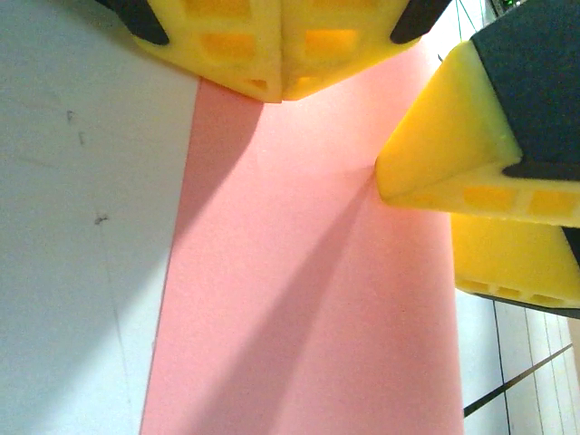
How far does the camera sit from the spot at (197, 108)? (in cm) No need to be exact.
roughly 8 centimetres
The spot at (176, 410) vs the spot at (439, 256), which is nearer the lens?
the spot at (176, 410)
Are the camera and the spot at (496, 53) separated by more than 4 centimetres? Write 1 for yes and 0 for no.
1
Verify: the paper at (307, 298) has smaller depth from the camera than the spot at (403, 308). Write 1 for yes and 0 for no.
1
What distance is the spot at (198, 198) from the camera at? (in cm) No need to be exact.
roughly 7 centimetres
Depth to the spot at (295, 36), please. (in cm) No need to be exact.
roughly 6 centimetres
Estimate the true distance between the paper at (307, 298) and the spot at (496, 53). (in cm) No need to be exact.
roughly 7 centimetres
